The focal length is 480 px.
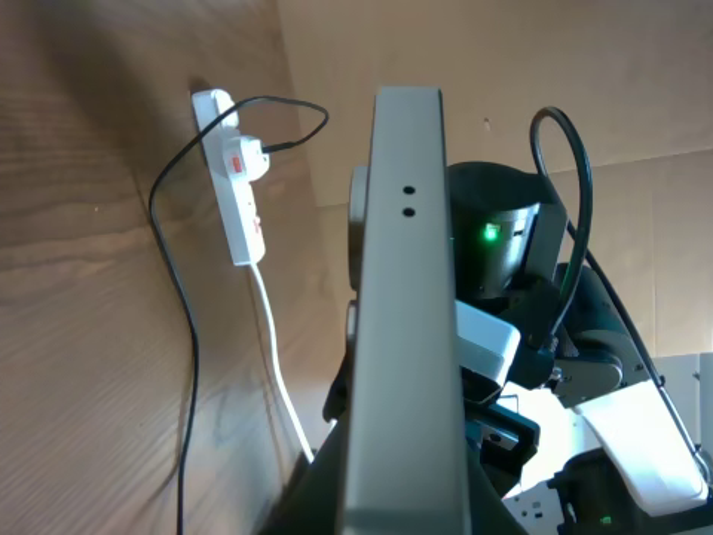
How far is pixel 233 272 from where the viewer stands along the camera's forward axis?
0.60 metres

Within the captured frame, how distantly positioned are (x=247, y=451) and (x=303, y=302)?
318 mm

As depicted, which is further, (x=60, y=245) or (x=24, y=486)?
(x=60, y=245)

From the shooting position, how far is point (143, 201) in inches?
17.52

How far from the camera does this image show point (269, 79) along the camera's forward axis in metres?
0.83

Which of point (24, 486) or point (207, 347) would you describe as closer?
point (24, 486)

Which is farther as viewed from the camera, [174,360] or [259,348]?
[259,348]

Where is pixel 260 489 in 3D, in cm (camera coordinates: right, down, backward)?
(-11.7, 27.2, -59.7)

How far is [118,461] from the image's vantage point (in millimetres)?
371

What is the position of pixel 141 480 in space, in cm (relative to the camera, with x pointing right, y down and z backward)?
(-17.1, 17.1, -39.4)

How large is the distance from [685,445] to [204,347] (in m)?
0.44

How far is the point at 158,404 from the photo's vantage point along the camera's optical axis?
1.403 ft

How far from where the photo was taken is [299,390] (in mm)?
768

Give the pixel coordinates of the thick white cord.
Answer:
[278,375]

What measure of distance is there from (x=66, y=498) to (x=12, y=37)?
303mm

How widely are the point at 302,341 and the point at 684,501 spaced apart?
1.886 feet

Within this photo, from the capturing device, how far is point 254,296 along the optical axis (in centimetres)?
65.9

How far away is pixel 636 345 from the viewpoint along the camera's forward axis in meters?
0.28
